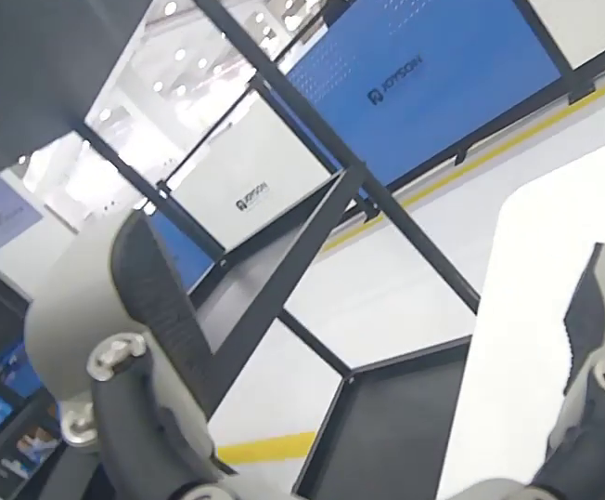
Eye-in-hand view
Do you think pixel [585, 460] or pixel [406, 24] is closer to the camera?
Pixel [585, 460].
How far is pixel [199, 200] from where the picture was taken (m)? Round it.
3.33 m.
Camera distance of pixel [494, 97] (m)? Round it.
2.08 m.
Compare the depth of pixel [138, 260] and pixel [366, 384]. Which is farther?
Pixel [366, 384].
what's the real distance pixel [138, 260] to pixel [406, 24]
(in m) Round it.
2.30 m.
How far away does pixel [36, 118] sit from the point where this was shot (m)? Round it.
0.62 m.
